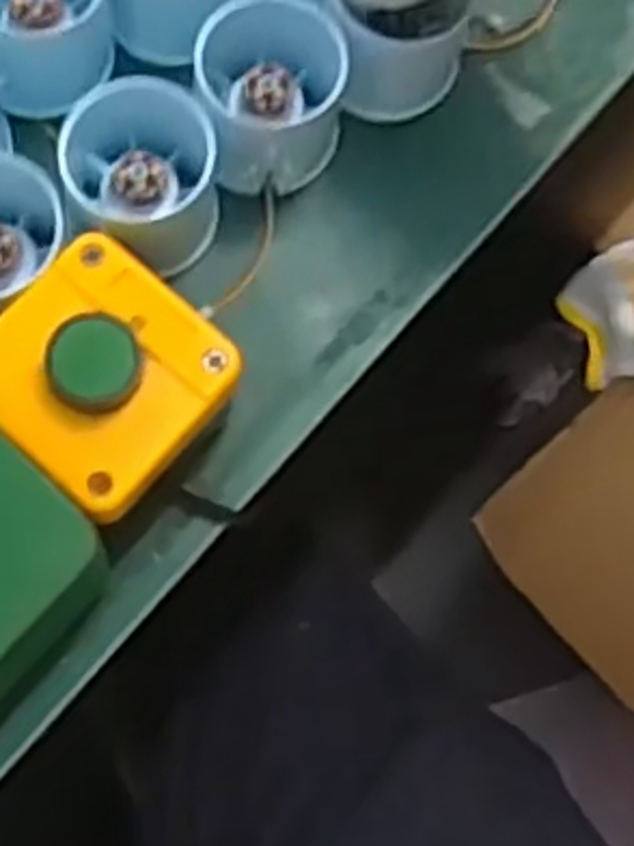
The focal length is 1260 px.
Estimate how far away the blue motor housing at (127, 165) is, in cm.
43.7
